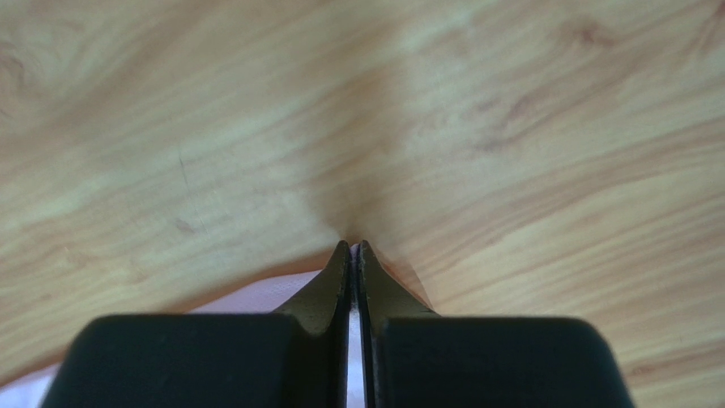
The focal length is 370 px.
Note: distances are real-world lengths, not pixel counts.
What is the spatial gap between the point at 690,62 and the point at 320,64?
0.400 feet

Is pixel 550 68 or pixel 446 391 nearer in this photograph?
pixel 446 391

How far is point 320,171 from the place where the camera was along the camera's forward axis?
0.451 ft

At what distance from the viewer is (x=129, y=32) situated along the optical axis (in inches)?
4.49

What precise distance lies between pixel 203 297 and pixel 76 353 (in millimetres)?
147

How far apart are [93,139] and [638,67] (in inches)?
7.50

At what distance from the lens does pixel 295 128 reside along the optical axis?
129mm

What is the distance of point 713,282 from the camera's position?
165 mm

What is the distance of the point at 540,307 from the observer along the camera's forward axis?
172 millimetres

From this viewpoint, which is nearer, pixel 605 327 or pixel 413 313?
pixel 413 313

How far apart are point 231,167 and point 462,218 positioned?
0.303 ft

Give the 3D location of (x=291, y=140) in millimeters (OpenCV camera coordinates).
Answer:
(-24, -22, 132)

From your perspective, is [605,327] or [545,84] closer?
[545,84]

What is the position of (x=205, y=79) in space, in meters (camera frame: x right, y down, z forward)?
(-0.051, -0.041, 0.121)

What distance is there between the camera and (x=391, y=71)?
4.74 inches

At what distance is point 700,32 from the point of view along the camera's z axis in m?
0.115

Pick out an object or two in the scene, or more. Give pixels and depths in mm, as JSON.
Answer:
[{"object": "pink t-shirt", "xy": [255, 297], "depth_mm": 167}]

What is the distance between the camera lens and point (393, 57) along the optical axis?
0.118m
